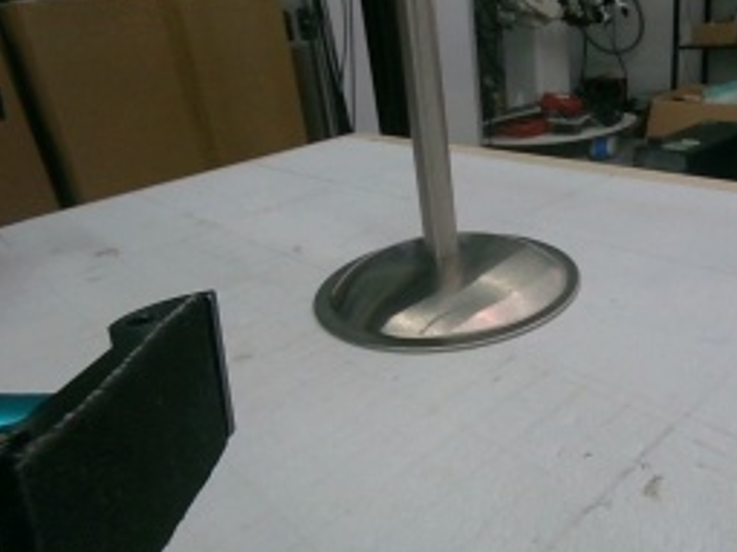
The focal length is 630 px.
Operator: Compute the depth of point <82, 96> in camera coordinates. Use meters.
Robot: ~1.95 m
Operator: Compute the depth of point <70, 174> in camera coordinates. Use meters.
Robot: ~2.01 m
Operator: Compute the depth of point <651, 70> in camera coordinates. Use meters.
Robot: ~3.27 m
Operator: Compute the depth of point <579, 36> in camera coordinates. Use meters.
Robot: ~3.44 m
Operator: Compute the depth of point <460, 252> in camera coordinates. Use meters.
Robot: ~0.36 m
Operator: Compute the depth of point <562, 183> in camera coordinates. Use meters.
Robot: ~0.49 m
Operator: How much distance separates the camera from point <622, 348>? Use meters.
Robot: ~0.27 m
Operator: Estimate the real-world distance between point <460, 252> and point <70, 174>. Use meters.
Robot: ~1.91 m
